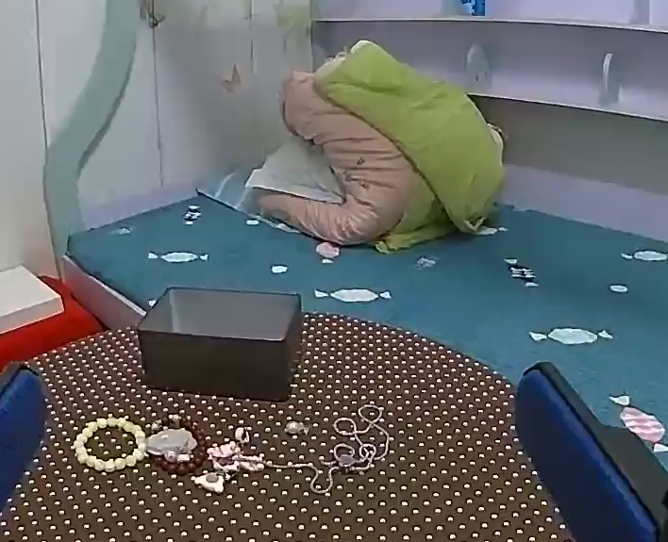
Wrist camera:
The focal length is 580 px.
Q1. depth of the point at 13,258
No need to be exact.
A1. 157 cm

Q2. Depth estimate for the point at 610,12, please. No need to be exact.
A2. 146 cm

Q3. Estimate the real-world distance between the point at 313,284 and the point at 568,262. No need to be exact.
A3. 68 cm

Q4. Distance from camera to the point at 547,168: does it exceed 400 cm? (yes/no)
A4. no

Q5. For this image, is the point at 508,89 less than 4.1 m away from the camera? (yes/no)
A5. yes

